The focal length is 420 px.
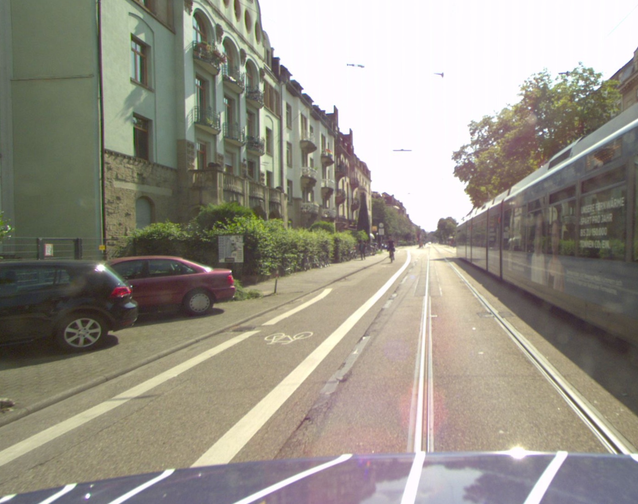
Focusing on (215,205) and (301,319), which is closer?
(301,319)

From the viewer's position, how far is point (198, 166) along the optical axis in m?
25.3

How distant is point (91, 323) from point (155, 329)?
2308mm

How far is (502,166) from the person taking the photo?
28435 millimetres

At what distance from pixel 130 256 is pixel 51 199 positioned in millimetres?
3362

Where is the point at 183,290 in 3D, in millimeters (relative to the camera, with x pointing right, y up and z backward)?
(-2812, -852, -10378)

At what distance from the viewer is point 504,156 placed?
84.3 ft

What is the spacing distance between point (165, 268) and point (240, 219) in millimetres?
7705

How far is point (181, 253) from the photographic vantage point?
1821 cm

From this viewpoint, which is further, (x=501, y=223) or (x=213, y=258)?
(x=213, y=258)

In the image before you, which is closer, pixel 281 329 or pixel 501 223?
pixel 281 329

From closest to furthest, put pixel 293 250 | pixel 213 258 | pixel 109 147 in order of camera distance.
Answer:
pixel 213 258 < pixel 109 147 < pixel 293 250

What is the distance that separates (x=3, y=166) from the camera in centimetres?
1906

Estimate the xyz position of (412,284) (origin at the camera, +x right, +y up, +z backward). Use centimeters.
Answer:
(371, -127, -1582)

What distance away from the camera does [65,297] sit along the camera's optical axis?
8493mm

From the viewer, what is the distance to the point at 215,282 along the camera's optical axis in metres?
10.7

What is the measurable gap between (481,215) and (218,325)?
1320cm

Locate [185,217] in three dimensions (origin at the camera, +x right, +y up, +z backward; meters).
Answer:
(-6.27, 1.77, -23.41)

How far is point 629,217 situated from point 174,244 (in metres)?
16.5

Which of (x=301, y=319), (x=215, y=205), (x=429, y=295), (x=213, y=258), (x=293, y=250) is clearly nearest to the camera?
(x=301, y=319)

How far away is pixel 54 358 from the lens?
7980 millimetres

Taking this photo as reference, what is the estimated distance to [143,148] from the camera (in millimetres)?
21923

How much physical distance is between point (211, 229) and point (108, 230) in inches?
150
